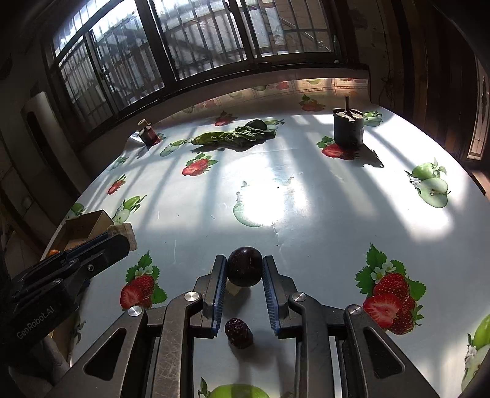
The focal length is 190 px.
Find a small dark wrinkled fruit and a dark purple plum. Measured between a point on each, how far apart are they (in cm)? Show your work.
Small dark wrinkled fruit: at (239, 333), depth ≈ 12.1 cm
Dark purple plum: at (244, 266), depth ≈ 11.4 cm
Gap across the image ≈ 5.8 cm
Depth gap = 12.1 − 11.4 = 0.7 cm
Total distance = √(gap across the image² + depth gap²) = √(5.8² + 0.7²) = 5.8 cm
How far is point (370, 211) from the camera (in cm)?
18.1
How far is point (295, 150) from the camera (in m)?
0.306
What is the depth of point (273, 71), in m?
0.887
